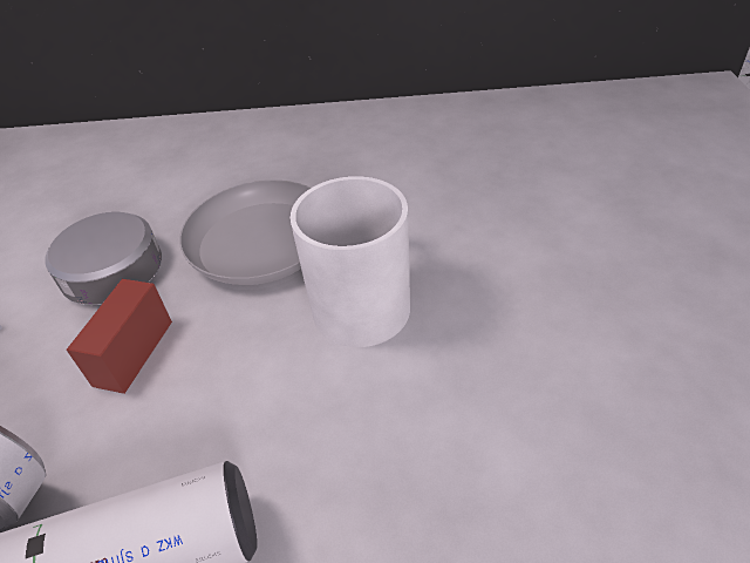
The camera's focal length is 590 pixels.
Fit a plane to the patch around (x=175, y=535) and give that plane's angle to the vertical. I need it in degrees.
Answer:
57
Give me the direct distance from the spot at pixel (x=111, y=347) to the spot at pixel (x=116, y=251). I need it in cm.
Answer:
10.8
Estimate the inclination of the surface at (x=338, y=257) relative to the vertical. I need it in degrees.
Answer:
0
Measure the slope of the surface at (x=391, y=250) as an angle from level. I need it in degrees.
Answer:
89
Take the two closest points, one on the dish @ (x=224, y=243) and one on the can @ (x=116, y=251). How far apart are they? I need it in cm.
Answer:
2.0
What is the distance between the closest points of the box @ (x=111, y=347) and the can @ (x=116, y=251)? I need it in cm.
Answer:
2.6
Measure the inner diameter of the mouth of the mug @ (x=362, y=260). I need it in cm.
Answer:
7.0
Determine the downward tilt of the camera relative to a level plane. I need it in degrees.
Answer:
45
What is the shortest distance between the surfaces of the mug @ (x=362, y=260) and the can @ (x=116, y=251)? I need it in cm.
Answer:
14.1
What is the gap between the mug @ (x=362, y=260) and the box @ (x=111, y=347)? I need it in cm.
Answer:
10.9
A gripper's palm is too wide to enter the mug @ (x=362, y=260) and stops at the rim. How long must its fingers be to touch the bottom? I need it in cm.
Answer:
9.0
